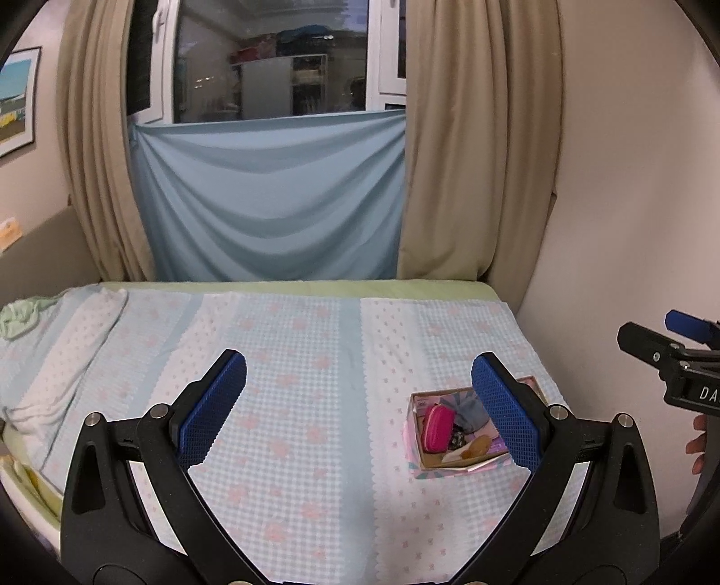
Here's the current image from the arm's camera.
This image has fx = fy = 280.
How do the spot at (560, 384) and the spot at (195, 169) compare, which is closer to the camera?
Going with the spot at (560, 384).
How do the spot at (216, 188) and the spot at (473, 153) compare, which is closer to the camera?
Going with the spot at (473, 153).
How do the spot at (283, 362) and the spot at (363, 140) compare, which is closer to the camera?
Going with the spot at (283, 362).
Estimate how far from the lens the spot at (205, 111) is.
0.835 m.
